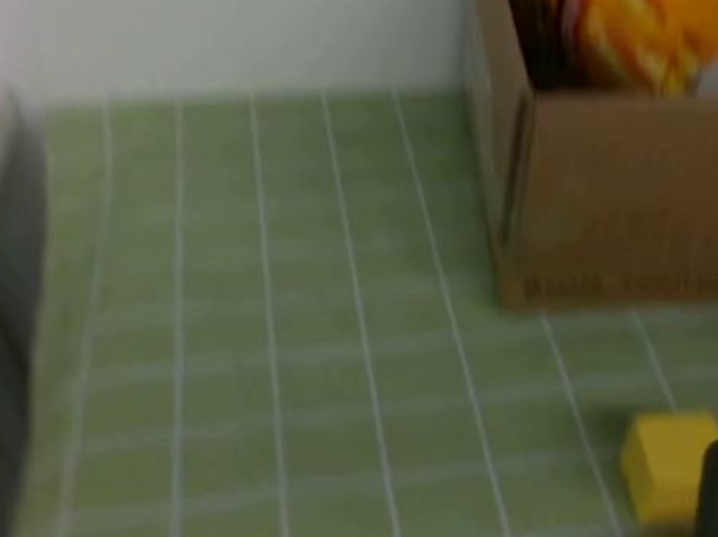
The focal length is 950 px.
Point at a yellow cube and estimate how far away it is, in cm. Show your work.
Pixel: (671, 465)
Edges: (670, 412), (670, 525)
Size in pixels = 525 - 412 = 113 px
Real size ~ 5.0 cm
Depth = focal length * real size / size in pixels = 950 * 5.0 / 113 = 42.0 cm
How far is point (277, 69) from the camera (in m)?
0.66
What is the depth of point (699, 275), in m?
0.50
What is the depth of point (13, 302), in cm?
76.3
